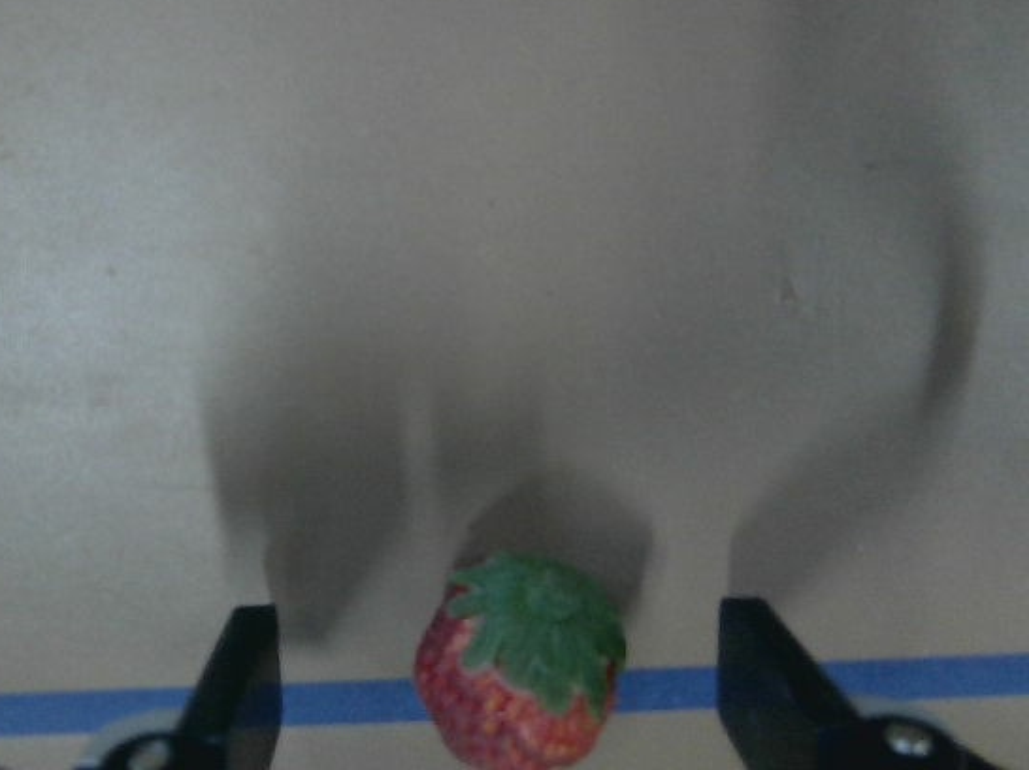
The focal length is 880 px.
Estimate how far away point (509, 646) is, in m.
0.136
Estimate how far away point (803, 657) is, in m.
0.127
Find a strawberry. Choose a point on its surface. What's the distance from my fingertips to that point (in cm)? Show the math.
Where the fingertips would meet: pixel (494, 635), depth ≈ 16.0 cm
Strawberry: pixel (521, 661), depth ≈ 13.5 cm
Forward = object depth − fingertip depth = 13.5 − 16.0 = -2.5 cm
Right of the fingertips ≈ 0.2 cm
Down from the fingertips ≈ -0.5 cm
Straight-line distance = √(forward² + right² + down²) = √((-2.5)² + 0.2² + (-0.5)²) = 2.6 cm
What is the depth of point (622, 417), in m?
0.147
